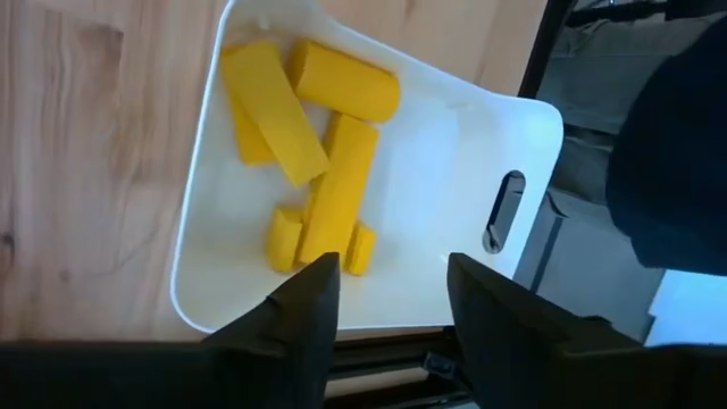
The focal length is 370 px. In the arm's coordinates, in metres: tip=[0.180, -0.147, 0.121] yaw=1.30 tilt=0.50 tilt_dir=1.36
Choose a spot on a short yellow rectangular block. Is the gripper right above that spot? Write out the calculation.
Short yellow rectangular block: at (286, 223)
Spot straight below the gripper: (276, 178)
Gap right in the image ≈ -0.002 m
Gap up in the image ≈ -0.021 m
Image right, in the arm's axes = (cos(yaw), sin(yaw)) = (cos(1.30), sin(1.30)) = (0.267, 0.964)
Image up, in the arm's axes = (-sin(yaw), cos(yaw)) = (-0.964, 0.267)
Move = gap right * image right + gap up * image up = -0.002 * (0.267, 0.964) + (-0.021) * (-0.964, 0.267) = (0.020, -0.008) m
Target = tip + move = (0.180, -0.147) + (0.020, -0.008) = (0.200, -0.155) m
Distance to move = sqrt(0.020^2 + (-0.008)^2) = 0.022 m
Lined up (within 0.02 m)? 0.022 >= 0.02, so no
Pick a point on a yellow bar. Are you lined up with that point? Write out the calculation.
Yellow bar: at (352, 135)
Spot straight below the gripper: (276, 178)
Gap right in the image ≈ 0.042 m
Gap up in the image ≈ 0.025 m
Image right, in the arm's axes = (cos(yaw), sin(yaw)) = (cos(1.30), sin(1.30)) = (0.267, 0.964)
Image up, in the arm's axes = (-sin(yaw), cos(yaw)) = (-0.964, 0.267)
Move = gap right * image right + gap up * image up = 0.042 * (0.267, 0.964) + 0.025 * (-0.964, 0.267) = (-0.013, 0.047) m
Target = tip + move = (0.180, -0.147) + (-0.013, 0.047) = (0.167, -0.100) m
Distance to move = sqrt((-0.013)^2 + 0.047^2) = 0.049 m
Lined up (within 0.02 m)? 0.049 >= 0.02, so no
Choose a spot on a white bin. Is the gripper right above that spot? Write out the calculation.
White bin: at (466, 134)
Spot straight below the gripper: (276, 178)
Gap right in the image ≈ 0.138 m
Gap up in the image ≈ 0.019 m
Image right, in the arm's axes = (cos(yaw), sin(yaw)) = (cos(1.30), sin(1.30)) = (0.267, 0.964)
Image up, in the arm's axes = (-sin(yaw), cos(yaw)) = (-0.964, 0.267)
Move = gap right * image right + gap up * image up = 0.138 * (0.267, 0.964) + 0.019 * (-0.964, 0.267) = (0.019, 0.138) m
Target = tip + move = (0.180, -0.147) + (0.019, 0.138) = (0.199, -0.009) m
Distance to move = sqrt(0.019^2 + 0.138^2) = 0.139 m
Lined up (within 0.02 m)? 0.139 >= 0.02, so no
